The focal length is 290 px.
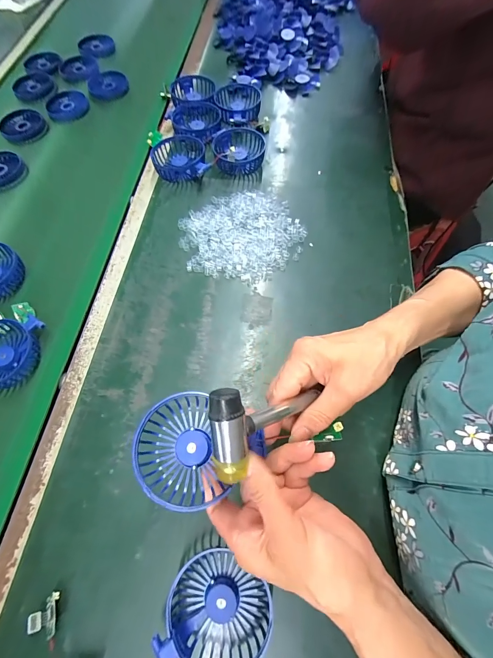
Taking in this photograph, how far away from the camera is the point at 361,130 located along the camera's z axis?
22.17 inches

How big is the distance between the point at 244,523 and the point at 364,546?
0.086m

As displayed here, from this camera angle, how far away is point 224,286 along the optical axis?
419mm

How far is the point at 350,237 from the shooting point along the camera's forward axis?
0.461 m

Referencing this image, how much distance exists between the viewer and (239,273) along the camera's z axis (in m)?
0.425

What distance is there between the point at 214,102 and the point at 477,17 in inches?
15.90

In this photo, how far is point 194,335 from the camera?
0.385 meters

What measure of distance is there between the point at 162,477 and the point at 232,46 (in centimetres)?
88.5

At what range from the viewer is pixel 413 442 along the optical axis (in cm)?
27.1

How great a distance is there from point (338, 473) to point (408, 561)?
92 millimetres

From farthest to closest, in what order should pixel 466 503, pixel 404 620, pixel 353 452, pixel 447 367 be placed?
pixel 353 452 → pixel 447 367 → pixel 466 503 → pixel 404 620

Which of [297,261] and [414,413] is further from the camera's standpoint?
[297,261]

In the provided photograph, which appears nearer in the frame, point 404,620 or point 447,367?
point 404,620

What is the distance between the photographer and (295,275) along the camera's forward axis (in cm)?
43.1

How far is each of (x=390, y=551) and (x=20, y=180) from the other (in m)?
0.788

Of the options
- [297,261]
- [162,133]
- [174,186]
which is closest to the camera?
[297,261]

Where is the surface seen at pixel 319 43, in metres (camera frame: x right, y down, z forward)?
(0.159, -0.627, 0.687)

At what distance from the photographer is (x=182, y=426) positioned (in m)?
0.263

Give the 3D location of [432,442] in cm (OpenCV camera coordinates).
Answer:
(15.4, 9.5, 24.7)

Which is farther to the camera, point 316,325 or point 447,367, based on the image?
point 316,325

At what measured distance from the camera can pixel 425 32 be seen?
472 millimetres

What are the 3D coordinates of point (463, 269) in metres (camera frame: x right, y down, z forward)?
(0.212, -0.057, 0.300)

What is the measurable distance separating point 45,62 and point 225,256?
0.695 m
